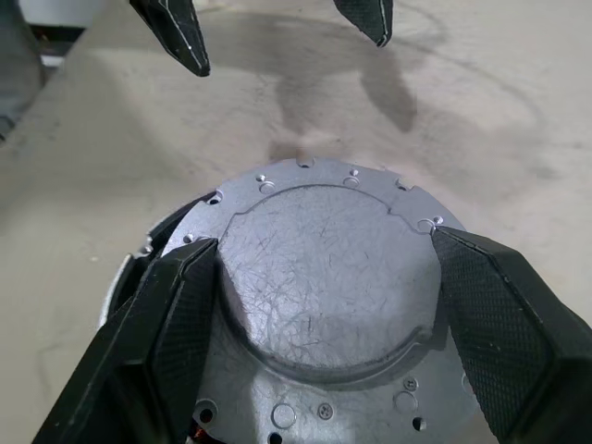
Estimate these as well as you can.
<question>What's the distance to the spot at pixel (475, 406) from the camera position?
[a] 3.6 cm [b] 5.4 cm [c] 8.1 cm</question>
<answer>c</answer>
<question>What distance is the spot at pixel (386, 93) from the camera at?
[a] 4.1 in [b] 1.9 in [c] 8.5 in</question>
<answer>c</answer>
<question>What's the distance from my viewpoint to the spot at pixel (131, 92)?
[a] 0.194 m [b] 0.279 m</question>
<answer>a</answer>
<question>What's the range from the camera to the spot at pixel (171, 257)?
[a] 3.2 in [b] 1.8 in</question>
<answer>a</answer>
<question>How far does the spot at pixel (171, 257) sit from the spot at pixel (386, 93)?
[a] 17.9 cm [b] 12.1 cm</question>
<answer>a</answer>
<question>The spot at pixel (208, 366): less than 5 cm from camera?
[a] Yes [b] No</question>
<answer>b</answer>
